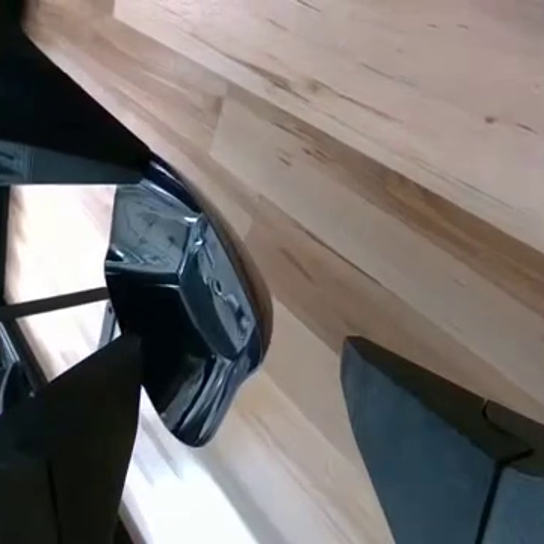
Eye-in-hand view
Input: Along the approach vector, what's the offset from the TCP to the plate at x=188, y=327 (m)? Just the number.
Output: 0.038
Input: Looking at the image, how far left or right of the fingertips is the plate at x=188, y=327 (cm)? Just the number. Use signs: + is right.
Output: -1.6
